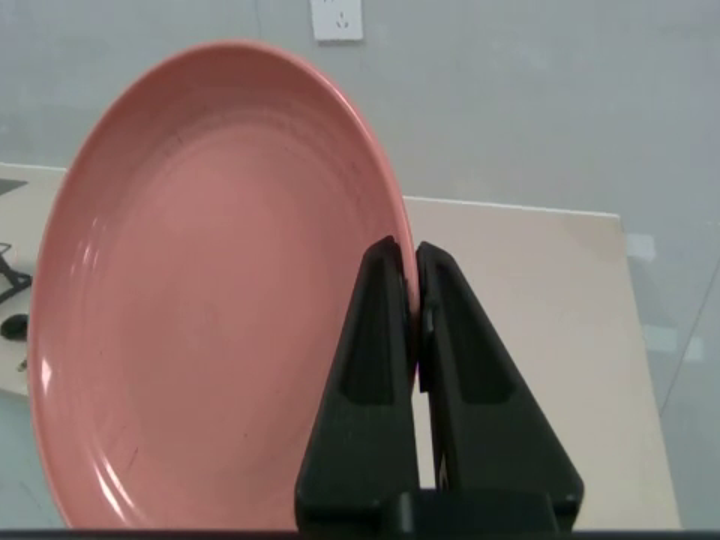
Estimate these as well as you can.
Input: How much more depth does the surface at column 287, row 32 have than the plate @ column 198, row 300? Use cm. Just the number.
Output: 60.5
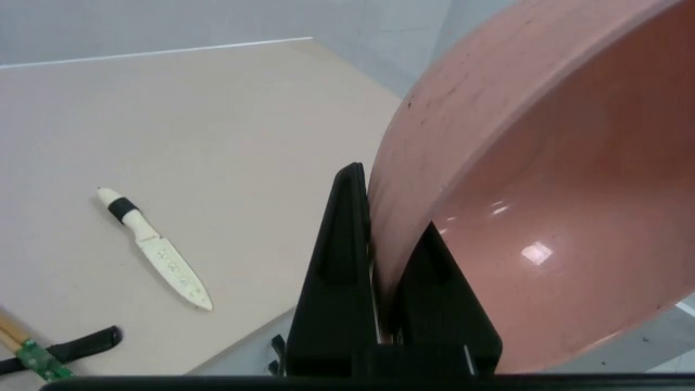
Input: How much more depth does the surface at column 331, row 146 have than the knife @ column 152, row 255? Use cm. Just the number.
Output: 22.4
